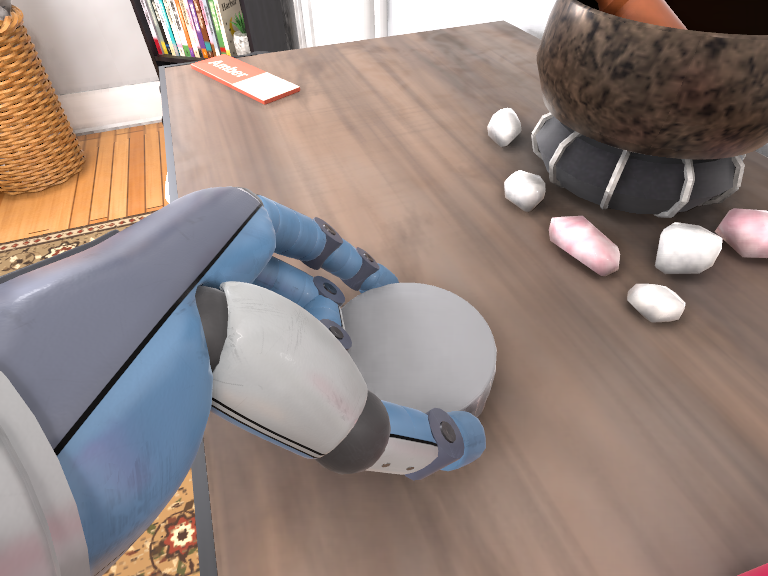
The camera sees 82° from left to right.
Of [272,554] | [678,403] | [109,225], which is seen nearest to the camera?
[272,554]

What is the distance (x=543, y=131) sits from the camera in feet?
0.845

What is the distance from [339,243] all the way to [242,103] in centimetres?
24.5

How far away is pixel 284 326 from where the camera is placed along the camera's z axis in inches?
3.19

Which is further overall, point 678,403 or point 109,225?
point 109,225

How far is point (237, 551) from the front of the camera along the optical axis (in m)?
0.129

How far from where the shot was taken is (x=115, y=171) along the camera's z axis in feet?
5.365

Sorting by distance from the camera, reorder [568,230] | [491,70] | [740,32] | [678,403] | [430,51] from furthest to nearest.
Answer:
[430,51] > [491,70] > [740,32] > [568,230] > [678,403]

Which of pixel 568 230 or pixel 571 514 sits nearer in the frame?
pixel 571 514

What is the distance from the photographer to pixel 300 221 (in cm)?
13.7

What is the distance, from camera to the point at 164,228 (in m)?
0.085

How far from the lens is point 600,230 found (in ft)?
0.751

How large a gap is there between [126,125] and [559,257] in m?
2.128

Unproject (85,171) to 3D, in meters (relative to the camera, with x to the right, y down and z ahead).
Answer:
(-1.099, -0.429, 1.638)

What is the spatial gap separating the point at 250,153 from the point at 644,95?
0.722 feet

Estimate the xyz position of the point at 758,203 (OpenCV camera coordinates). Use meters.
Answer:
(0.205, -0.046, 0.243)

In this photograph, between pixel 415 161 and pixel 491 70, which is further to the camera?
pixel 491 70

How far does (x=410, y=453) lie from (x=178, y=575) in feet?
2.795

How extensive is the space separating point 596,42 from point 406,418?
0.179 meters

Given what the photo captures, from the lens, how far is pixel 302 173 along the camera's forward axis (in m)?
0.270

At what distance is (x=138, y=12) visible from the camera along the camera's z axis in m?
1.476

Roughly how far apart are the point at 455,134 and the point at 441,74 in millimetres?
105

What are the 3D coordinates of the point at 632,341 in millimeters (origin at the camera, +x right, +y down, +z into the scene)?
(100, 22, 180)
